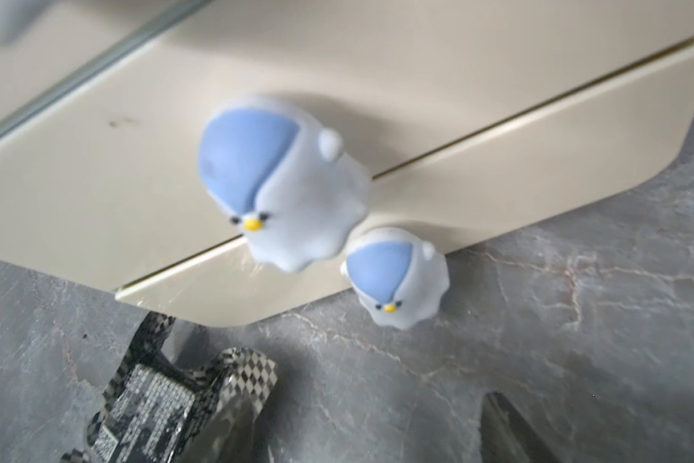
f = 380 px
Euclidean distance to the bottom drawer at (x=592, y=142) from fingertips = 83 millimetres
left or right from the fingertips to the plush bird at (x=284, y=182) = left
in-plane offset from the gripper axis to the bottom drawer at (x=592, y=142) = right: 56 millimetres and up: 55 millimetres
